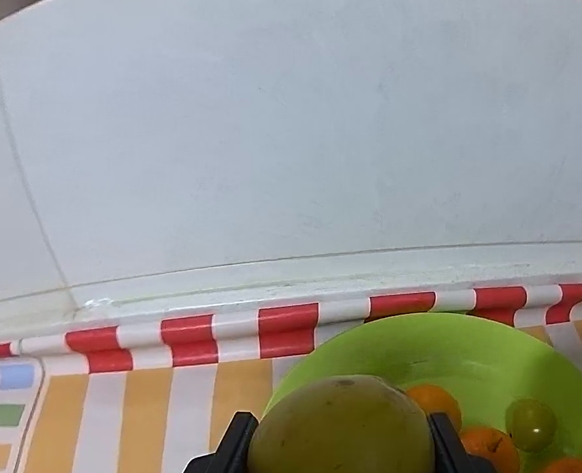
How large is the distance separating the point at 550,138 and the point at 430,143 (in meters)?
0.085

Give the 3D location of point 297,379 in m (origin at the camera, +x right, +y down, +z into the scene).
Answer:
(0.003, 0.081, 0.220)

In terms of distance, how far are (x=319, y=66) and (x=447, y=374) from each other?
0.194 meters

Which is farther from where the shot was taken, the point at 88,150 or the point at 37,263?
the point at 37,263

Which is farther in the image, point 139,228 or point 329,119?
point 139,228

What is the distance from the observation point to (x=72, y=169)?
0.688 ft

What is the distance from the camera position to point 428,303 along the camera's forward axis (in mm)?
248

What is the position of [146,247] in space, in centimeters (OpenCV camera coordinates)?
(-9.1, 0.4, 24.2)

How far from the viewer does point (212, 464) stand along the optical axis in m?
0.082

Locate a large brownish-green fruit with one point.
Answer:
[342, 467]

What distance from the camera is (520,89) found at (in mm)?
199

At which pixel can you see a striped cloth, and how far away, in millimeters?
(96,418), 227 millimeters

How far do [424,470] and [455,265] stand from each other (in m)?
0.202

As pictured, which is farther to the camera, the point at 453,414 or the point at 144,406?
the point at 144,406

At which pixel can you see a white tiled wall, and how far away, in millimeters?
[345,135], 214 millimeters

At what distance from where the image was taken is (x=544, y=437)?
0.544ft

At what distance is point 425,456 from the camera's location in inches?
3.16

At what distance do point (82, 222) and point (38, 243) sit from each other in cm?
4.0

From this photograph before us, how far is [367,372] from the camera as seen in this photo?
22.8 cm

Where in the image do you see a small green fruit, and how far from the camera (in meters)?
(530, 426), 0.170 meters

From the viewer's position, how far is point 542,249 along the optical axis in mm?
259
